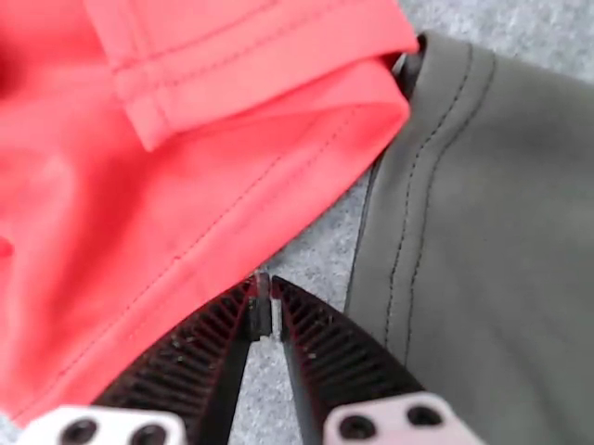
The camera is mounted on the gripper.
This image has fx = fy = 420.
Distance from the red shirt near (139,185) to point (290,219)? (in cm)
Answer: 4.2 cm
What's the depth to the dark shirt near (483,233)? (in cm)
Answer: 12.6 cm
For point (514,145) and point (108,400), which is farther from the camera?
Answer: Point (514,145)
How much distance separates the camera from the red shirt near (139,185)? (in cm)
Answer: 11.6 cm
Find the depth of point (16,67). (in cm)
Answer: 10.9 cm
Checking: how far is point (283,382) from my camera right now? (in cm)
Answer: 13.5 cm
